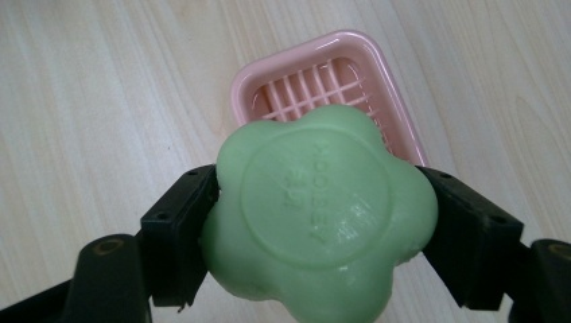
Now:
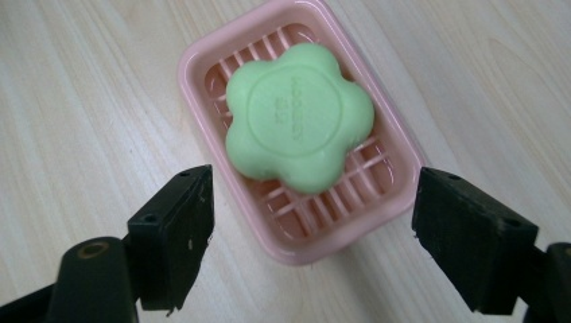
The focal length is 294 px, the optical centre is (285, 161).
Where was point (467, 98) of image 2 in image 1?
[487, 149]
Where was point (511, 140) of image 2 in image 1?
[517, 193]
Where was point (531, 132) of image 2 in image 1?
[536, 188]
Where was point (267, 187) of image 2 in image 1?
hidden
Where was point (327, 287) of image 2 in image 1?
hidden
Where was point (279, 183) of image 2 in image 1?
hidden
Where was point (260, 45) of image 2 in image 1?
[309, 73]
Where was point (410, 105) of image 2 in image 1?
[435, 146]
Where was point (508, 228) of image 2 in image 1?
on the gripper
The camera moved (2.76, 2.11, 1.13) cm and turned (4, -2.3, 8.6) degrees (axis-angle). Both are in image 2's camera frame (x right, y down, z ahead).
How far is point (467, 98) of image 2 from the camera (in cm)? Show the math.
Match in image 1: (487, 149)
Lens distortion: small
Without the rotation = (487, 149) rotated by (-4, 2.3, -8.6) degrees = (501, 138)
Parallax in y = 138 - 98 = 40 px
Pixels from centre = 138 - 161 = -23 px
Depth = (focal length * move down - pixels from centre * move ahead) / parallax = (294 * 2.11 - (-23) * 1.13) / 40 = (620.34 - (-25.99)) / 40 = 646.33 / 40 = 16.2 cm
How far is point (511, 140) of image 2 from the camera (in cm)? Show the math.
Match in image 1: (517, 193)
Lens distortion: small
Without the rotation = (517, 193) rotated by (-4, 2.3, -8.6) degrees = (542, 178)
Parallax in y = 178 - 140 = 38 px
Pixels from centre = 178 - 161 = 17 px
Depth = (focal length * move down - pixels from centre * move ahead) / parallax = (294 * 2.11 - 17 * 1.13) / 38 = (620.34 - 19.21) / 38 = 601.13 / 38 = 15.8 cm
